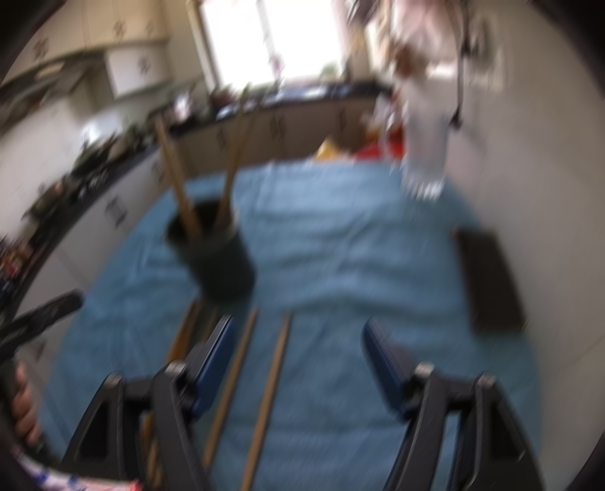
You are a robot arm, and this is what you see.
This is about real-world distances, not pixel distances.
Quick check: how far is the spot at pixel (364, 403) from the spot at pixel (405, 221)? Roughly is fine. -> Close to 25 centimetres.
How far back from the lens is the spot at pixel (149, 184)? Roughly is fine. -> Close to 112 centimetres.
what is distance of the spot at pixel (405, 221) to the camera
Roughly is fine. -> 31 centimetres, roughly.
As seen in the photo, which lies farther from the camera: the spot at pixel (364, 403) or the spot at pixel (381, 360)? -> Looks like the spot at pixel (364, 403).
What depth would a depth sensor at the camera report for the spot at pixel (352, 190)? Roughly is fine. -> Maybe 39 centimetres.
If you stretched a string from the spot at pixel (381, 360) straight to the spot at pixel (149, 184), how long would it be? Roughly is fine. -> ~147 centimetres
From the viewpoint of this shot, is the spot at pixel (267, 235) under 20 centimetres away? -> Nope.
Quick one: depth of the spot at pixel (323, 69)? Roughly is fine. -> The depth is 134 centimetres.
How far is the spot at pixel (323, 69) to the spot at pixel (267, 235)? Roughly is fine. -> Looks like 179 centimetres.
